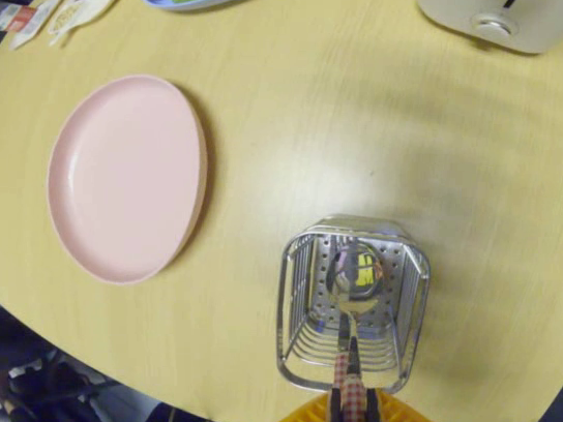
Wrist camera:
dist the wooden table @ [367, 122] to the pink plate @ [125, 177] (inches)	9
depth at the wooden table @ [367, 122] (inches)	10
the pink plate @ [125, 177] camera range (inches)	12
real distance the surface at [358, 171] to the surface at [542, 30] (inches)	8
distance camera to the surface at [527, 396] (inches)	8
